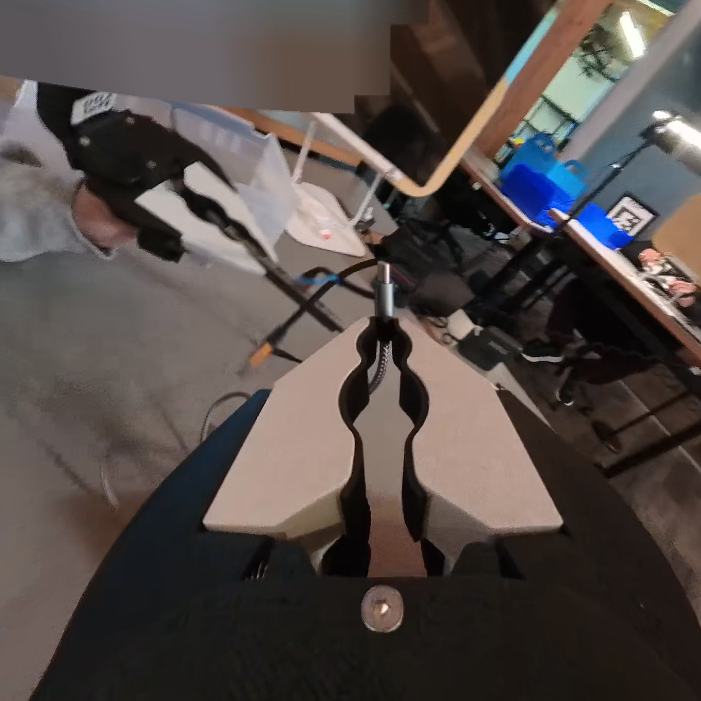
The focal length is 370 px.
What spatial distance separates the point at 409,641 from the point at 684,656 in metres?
0.037

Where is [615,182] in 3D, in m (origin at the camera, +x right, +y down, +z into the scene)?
(2.440, -1.534, 3.139)

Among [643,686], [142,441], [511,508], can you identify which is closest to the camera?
[643,686]

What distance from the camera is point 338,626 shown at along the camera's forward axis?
0.159ft

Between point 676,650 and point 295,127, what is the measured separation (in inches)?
39.36

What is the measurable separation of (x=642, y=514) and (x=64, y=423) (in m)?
2.701

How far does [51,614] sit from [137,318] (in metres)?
0.251

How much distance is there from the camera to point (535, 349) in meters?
2.385

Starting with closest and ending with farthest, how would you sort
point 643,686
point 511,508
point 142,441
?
point 643,686
point 511,508
point 142,441

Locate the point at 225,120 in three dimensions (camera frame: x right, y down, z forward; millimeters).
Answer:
(-183, -348, 586)

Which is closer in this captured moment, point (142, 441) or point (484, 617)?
point (484, 617)

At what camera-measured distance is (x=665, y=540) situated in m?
1.904

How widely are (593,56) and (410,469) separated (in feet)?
15.774

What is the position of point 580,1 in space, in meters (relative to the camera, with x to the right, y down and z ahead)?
(1.455, -2.178, 2.182)

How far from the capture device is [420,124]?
23.37 inches

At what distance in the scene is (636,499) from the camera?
6.686 ft

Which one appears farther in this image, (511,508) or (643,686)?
(511,508)

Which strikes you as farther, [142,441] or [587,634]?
[142,441]

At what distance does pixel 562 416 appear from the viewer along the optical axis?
225.9 centimetres

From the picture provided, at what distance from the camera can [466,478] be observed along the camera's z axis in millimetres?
71

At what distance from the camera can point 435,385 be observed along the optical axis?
0.315 ft

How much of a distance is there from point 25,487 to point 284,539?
29.6cm

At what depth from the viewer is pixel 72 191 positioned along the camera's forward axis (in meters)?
0.327
